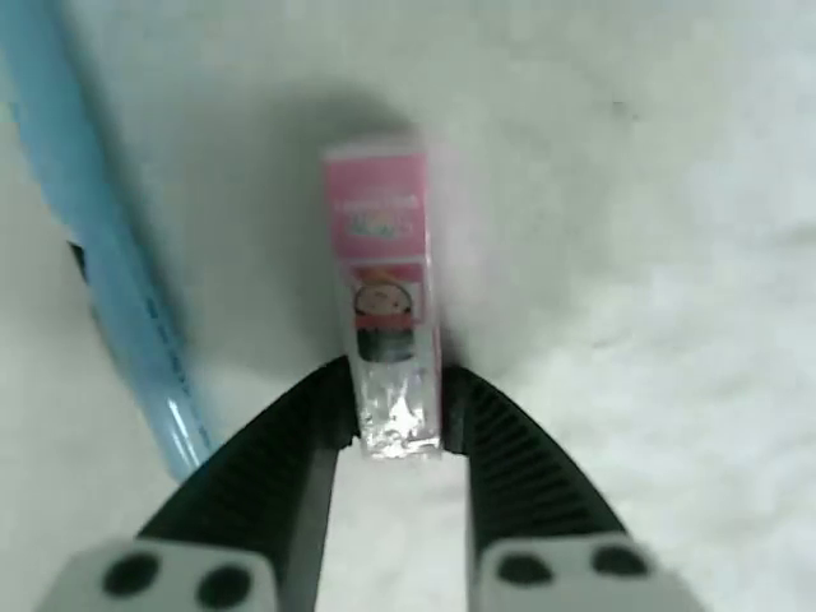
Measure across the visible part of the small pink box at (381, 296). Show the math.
Physical span ≈ 1.7 cm
Edge pixels: (341, 300), (434, 292)
Span in the image = sqrt((434 - 341)^2 + (300 - 292)^2) = 93 px
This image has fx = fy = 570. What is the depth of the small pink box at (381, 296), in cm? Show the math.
Depth = focal length * physical span / span in the image = 570 * 1.7 / 93 = 10.4 cm
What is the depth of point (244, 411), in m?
0.140
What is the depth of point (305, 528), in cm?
9.5
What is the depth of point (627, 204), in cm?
11.3
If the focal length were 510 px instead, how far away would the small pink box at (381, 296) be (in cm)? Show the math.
Depth = focal length * physical span / span in the image = 510 * 1.7 / 93 = 9.3 cm
